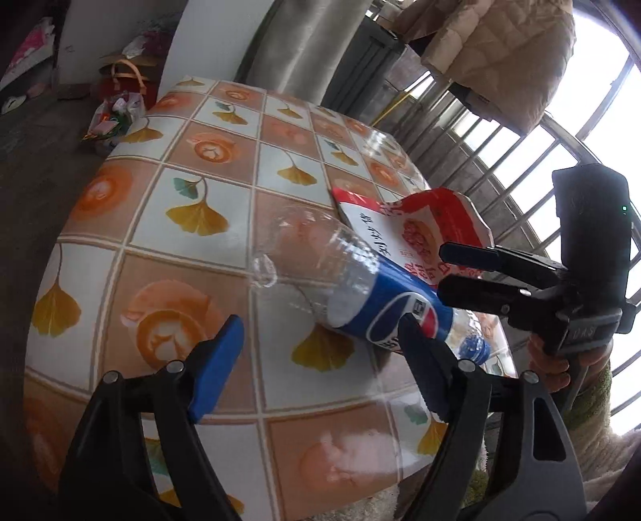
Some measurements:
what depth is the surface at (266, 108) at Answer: 14.3 inches
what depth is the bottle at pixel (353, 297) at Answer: 5.5 inches
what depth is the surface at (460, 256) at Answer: 6.9 inches
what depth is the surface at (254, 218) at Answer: 8.2 inches
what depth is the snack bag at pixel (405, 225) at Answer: 13.5 inches
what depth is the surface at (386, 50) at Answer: 26.6 inches
